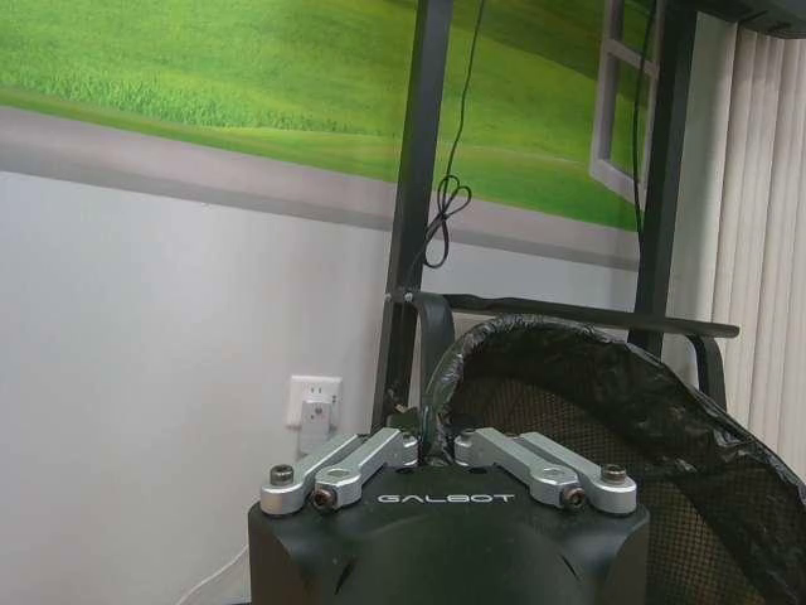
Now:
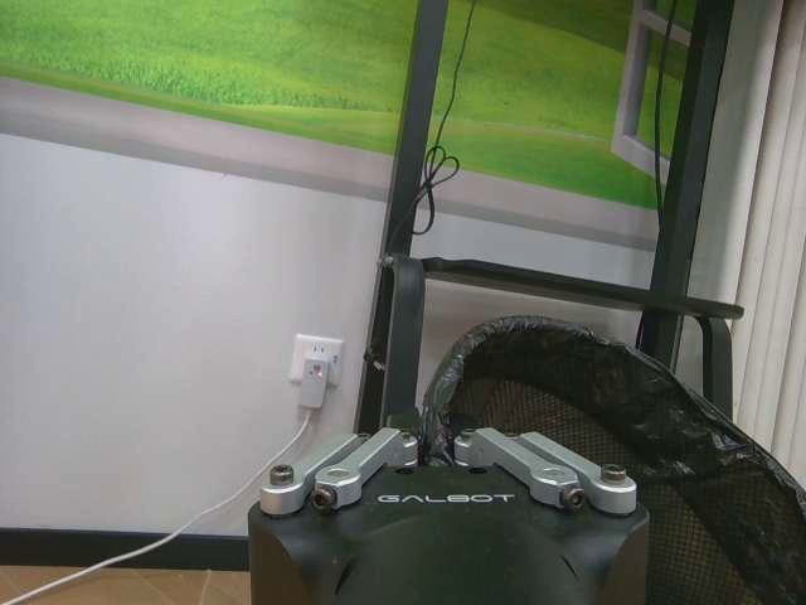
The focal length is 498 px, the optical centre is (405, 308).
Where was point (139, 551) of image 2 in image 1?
out of view
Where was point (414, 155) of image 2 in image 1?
[420, 183]
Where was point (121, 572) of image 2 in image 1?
out of view
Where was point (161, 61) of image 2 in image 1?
[129, 77]
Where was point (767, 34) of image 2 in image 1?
[725, 67]
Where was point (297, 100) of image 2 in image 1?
[284, 122]
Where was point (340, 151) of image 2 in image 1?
[331, 177]
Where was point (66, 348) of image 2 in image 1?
[20, 412]
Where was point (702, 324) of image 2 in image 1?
[694, 344]
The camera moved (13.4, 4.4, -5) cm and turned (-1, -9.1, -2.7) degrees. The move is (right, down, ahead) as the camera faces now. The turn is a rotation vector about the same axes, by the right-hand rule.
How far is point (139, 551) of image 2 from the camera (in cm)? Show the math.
Match in image 1: out of view, so can't triangulate
Depth ≈ 82.0 cm
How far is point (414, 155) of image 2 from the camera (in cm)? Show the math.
Match in image 1: (420, 183)
Lens distortion: small
Corrected for the turn = (420, 183) rotated by (1, 9.1, 2.7) degrees = (507, 174)
Disparity in x = 507 - 414 = 93 px
Pixels from centre = 507 - 405 = 102 px
Depth = (focal length × move right - pixels from centre × move ahead) / disparity = (498 × 13.4 - 102 × (-5)) / 93 = (6673.2 - (-510)) / 93 = 7183.2 / 93 = 77.2 cm
